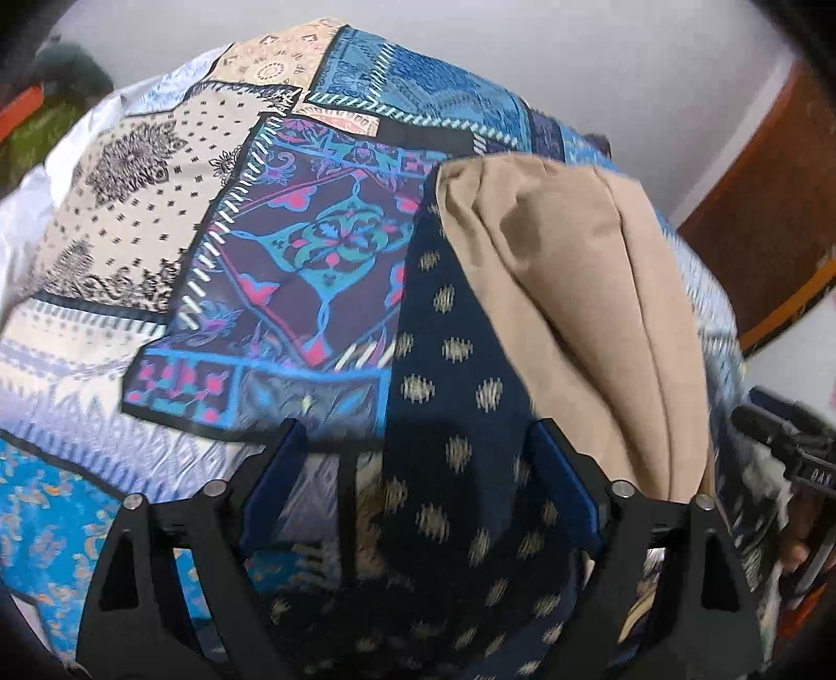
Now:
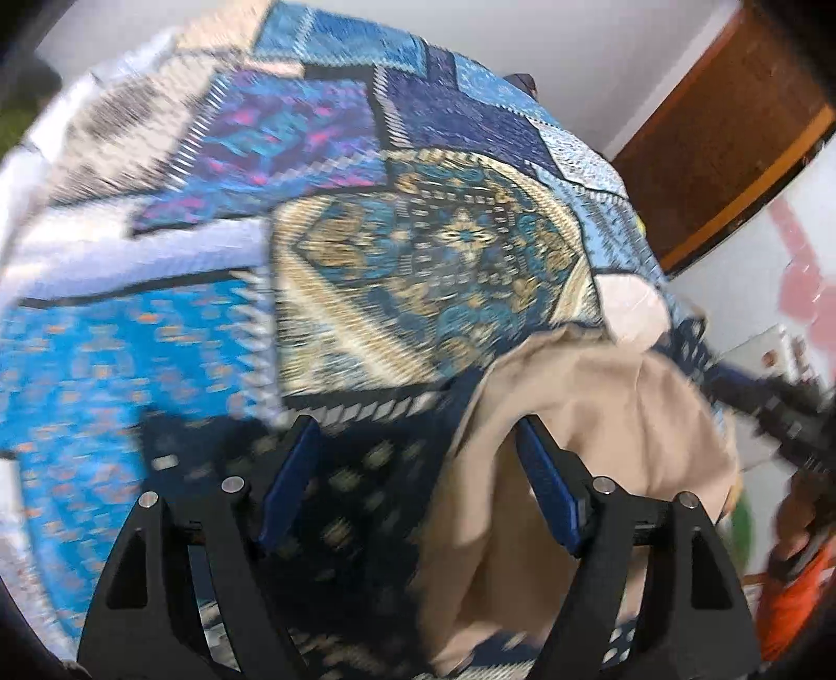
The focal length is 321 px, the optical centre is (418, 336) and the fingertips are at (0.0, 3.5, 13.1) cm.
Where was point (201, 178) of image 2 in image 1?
[223, 305]
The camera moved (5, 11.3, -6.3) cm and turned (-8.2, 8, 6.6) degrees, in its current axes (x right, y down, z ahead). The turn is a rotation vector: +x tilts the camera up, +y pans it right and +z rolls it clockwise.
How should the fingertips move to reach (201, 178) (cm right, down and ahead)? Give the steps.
In image 1: (223, 305)
Lens distortion: too large to triangulate
Estimated depth: about 20.6 cm
Right of the camera: about -18.8 cm
Down from the camera: about -13.7 cm
From the fingertips = (right, down, depth) - fingertips = (-18.8, -13.7, 20.6) - (0.0, 3.5, 13.1) = (-18.8, -17.2, 7.5) cm
Between the fingers? no
